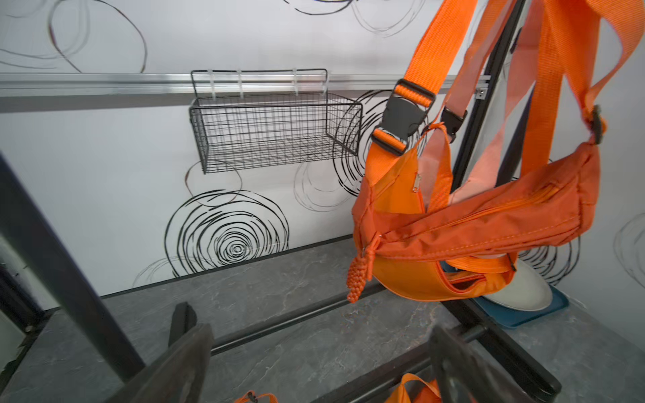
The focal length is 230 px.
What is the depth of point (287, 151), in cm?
56.1
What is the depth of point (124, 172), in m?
0.460
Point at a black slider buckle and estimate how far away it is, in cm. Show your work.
Location: (404, 116)
Edge pixels: (385, 108), (418, 126)
Size in the image = sqrt((418 - 385)**2 + (126 - 108)**2) = 38 px
True size ~ 3.9 cm
Distance = focal length * true size / size in the image = 230 * 3.9 / 38 = 23.6 cm
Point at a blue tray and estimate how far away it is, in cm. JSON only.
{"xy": [509, 318], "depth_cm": 47.8}
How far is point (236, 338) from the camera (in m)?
0.425
